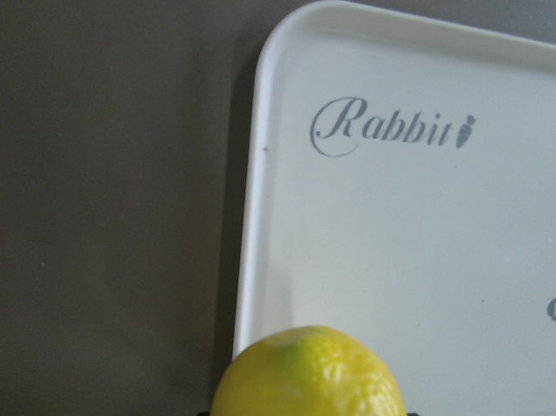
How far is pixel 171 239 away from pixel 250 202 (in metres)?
0.04

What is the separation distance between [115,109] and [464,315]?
188 millimetres

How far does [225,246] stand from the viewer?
173 millimetres

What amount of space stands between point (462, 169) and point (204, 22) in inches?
5.43

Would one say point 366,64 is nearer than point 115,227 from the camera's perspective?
No

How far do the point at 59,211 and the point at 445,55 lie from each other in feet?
0.59

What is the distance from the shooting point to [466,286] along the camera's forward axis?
20.5 centimetres

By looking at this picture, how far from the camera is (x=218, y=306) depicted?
17.5cm

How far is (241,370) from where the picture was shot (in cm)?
12.4

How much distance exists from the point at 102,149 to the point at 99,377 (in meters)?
0.09

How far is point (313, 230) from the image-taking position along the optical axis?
0.18 metres

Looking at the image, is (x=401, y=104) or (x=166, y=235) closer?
(x=166, y=235)

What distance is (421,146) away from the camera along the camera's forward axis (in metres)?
0.19

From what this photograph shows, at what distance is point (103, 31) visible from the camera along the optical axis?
0.496 ft

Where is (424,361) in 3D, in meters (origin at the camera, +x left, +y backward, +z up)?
(-0.072, -0.200, -0.076)

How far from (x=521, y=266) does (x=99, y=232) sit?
20.7cm

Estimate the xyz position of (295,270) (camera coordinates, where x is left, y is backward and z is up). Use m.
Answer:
(-0.008, -0.179, -0.028)

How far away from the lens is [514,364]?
218 millimetres

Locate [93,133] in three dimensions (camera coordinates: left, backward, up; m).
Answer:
(0.070, -0.154, 0.028)

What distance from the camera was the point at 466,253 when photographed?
204mm

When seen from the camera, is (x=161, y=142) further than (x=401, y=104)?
No
